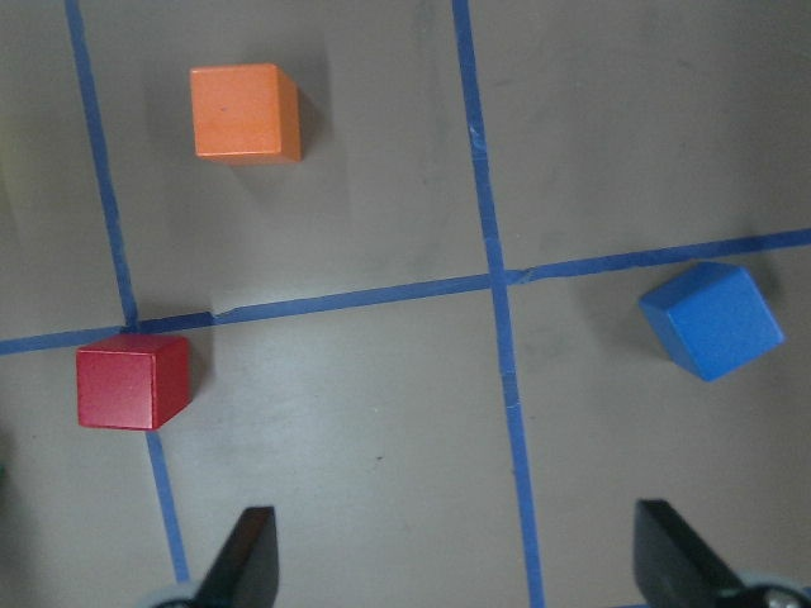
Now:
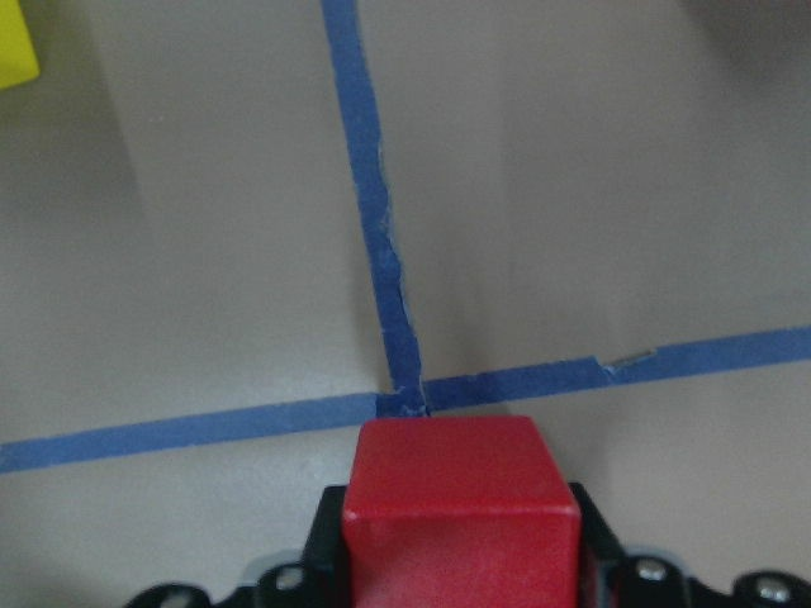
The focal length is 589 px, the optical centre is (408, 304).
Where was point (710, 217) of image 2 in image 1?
[251, 254]
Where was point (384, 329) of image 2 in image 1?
[122, 297]
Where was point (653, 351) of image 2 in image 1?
[233, 309]
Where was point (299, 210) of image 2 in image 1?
[86, 245]
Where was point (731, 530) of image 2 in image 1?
[273, 391]
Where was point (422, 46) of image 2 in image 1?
[135, 181]
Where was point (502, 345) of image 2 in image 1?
[171, 305]
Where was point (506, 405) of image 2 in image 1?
[174, 332]
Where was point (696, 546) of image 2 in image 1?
[259, 399]
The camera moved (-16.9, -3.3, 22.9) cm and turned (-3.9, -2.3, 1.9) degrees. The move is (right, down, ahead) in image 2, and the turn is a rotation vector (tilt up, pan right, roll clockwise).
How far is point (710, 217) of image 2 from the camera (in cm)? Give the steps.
Same point in image 1: (251, 254)
Lens distortion: small
With the camera's turn undone = (251, 254) rotated by (3.9, 2.3, -1.9) degrees = (273, 219)
Parallax in x = 273 − 710 = -437 px
Pixels from centre = 273 − 408 = -135 px
Depth = (focal length × move right − pixels from centre × move ahead) ÷ parallax = (589 × (-16.9) − (-135) × 22.9) ÷ (-437) = (-9954.1 − (-3091.5)) ÷ (-437) = -6862.6 ÷ (-437) = 15.7 cm
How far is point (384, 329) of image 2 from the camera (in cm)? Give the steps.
Same point in image 1: (122, 297)
Lens distortion: small
With the camera's turn undone = (122, 297) rotated by (3.9, 2.3, -1.9) degrees = (149, 266)
Parallax in x = 149 − 384 = -235 px
Pixels from centre = 149 − 408 = -259 px
Depth = (focal length × move right − pixels from centre × move ahead) ÷ parallax = (589 × (-16.9) − (-259) × 22.9) ÷ (-235) = (-9954.1 − (-5931.1)) ÷ (-235) = -4023 ÷ (-235) = 17.1 cm
